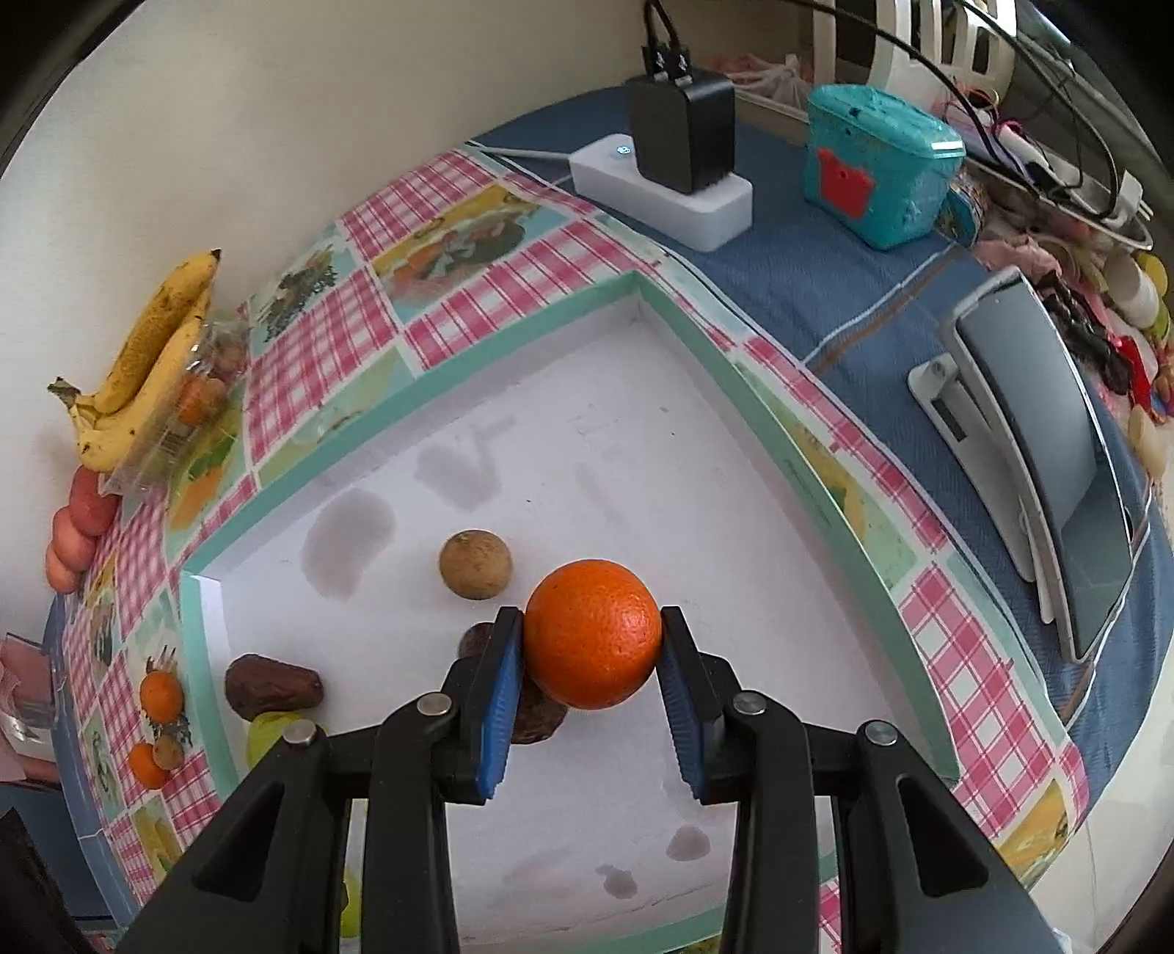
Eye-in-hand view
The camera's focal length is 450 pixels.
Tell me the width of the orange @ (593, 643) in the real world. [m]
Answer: 0.031 m
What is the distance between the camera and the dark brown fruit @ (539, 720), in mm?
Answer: 125 mm
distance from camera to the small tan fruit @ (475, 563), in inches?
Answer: 5.8 in
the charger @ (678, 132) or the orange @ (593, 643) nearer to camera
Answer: the orange
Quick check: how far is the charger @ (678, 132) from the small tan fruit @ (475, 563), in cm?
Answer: 20.8 cm
